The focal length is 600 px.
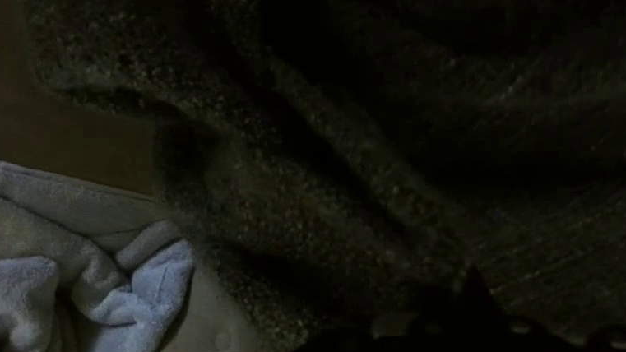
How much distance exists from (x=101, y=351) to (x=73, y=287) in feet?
0.25

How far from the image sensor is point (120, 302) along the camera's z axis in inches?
25.79

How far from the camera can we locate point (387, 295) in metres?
0.16

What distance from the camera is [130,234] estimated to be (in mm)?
656

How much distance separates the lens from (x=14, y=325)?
0.62 meters

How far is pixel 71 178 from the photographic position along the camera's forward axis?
583 mm

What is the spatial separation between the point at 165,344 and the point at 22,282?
0.16 metres

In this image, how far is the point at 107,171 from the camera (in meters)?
0.58

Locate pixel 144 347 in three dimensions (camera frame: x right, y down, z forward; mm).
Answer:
(-183, 187, 652)

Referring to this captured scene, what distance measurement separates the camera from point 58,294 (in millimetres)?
674

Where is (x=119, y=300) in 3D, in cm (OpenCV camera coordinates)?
(-21.0, 13.6, 65.6)

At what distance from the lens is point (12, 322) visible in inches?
24.47

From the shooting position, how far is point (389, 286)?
158 mm

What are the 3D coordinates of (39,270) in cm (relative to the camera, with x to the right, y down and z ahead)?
(-28.5, 9.9, 63.5)

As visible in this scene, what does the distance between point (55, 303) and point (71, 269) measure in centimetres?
5.5
